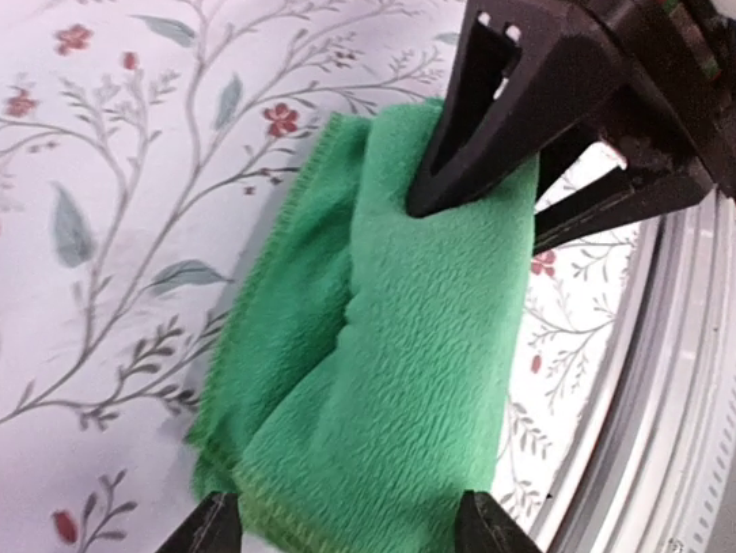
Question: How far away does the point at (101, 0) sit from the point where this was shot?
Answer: 15.2cm, roughly.

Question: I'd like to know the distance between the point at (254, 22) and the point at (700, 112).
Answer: 17.3cm

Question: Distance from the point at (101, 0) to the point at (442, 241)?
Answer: ~17.5cm

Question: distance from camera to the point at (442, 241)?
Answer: That's 11.9cm.

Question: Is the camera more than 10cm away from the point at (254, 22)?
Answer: yes

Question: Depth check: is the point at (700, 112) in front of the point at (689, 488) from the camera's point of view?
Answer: yes

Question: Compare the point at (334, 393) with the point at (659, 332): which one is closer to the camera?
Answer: Closer: the point at (334, 393)

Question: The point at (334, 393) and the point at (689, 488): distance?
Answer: ~25.7cm

